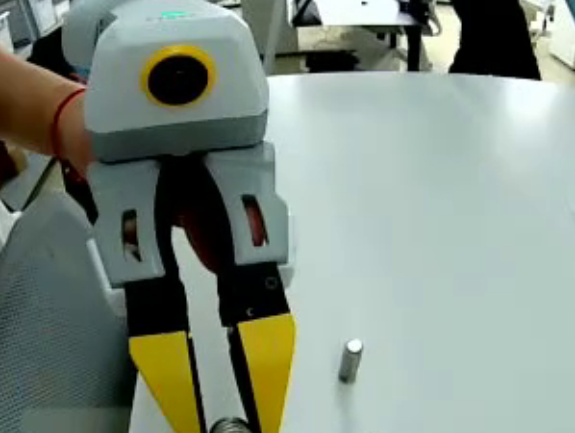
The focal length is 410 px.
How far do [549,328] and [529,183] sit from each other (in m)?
0.254

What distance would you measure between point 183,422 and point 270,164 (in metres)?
0.111

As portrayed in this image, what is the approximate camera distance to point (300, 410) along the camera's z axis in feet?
1.047

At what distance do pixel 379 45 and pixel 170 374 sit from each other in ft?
9.536

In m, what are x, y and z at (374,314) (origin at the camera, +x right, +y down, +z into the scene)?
(0.087, 0.095, 0.390)

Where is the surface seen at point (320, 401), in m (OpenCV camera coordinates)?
(0.032, 0.157, 0.326)

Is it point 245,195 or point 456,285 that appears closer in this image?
point 245,195

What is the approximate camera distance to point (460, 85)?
0.776 m

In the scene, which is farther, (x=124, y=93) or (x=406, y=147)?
(x=406, y=147)

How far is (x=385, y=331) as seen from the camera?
375 mm

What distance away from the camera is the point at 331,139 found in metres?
0.620

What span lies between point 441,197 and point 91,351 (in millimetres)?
453

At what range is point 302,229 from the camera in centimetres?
48.0

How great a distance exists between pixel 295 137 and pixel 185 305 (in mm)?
517

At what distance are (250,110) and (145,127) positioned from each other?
1.71 inches

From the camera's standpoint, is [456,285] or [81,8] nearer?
[81,8]

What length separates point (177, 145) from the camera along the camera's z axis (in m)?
0.167

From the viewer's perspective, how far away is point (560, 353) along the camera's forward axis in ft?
1.117

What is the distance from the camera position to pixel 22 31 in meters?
1.732

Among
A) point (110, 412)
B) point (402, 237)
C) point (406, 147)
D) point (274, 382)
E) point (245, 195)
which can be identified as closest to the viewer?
point (274, 382)

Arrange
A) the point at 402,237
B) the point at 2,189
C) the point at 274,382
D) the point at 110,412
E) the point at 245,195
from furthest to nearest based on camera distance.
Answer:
the point at 2,189 > the point at 402,237 > the point at 110,412 > the point at 245,195 > the point at 274,382

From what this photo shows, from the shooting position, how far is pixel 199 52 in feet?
0.444

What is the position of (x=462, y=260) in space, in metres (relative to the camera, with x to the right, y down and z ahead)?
(0.203, 0.047, 0.438)
